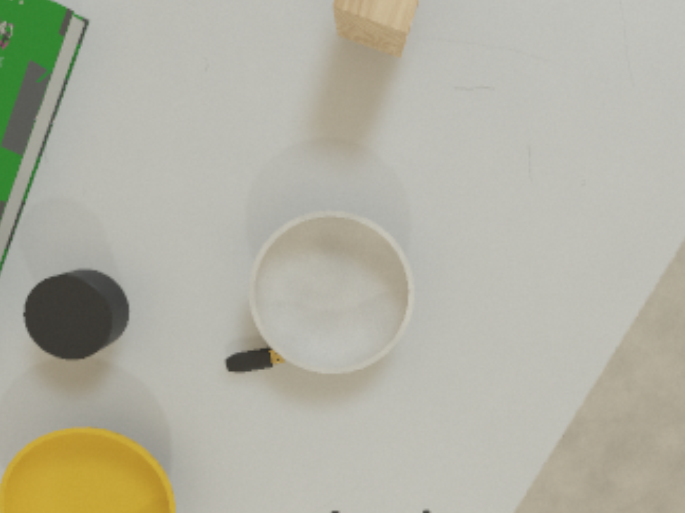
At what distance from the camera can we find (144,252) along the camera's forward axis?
34.6 centimetres

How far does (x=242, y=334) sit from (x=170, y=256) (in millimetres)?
57

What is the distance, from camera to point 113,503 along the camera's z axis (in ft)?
1.172

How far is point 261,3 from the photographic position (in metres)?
0.331

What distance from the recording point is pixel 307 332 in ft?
1.119

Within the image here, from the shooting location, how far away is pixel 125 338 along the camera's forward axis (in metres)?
0.351

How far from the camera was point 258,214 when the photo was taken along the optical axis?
1.120 ft

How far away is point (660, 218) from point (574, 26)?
0.366 ft

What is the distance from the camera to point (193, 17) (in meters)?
0.333

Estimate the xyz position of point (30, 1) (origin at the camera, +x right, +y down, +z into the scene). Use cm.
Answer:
(-14.5, -11.8, 31.7)

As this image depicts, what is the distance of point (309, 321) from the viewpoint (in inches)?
13.46

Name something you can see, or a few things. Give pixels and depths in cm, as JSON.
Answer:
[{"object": "plug", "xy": [252, 359], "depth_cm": 34.3}, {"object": "cylinder", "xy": [77, 313], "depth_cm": 32.5}, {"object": "bowl", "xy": [330, 292], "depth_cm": 34.0}]

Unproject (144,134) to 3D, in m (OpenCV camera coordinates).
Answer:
(-0.101, -0.062, 0.339)
